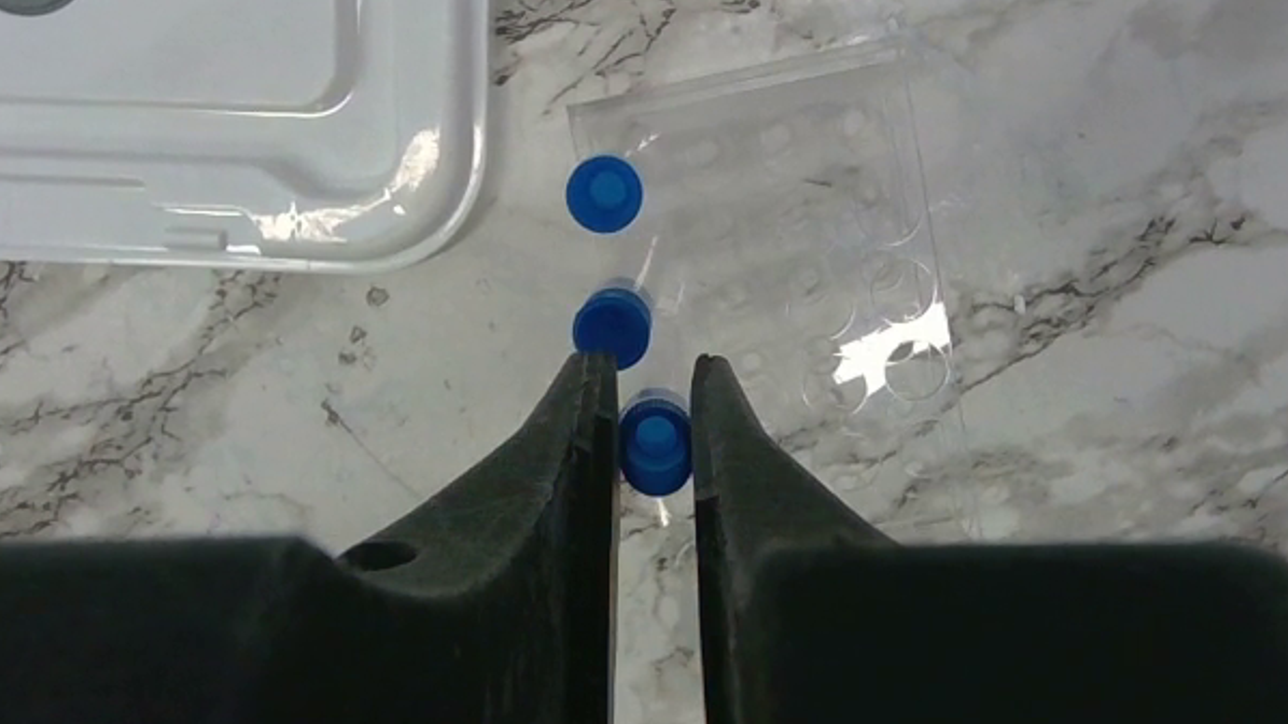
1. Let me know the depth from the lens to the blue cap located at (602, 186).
15 cm, roughly.
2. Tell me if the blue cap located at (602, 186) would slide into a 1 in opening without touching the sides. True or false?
True.
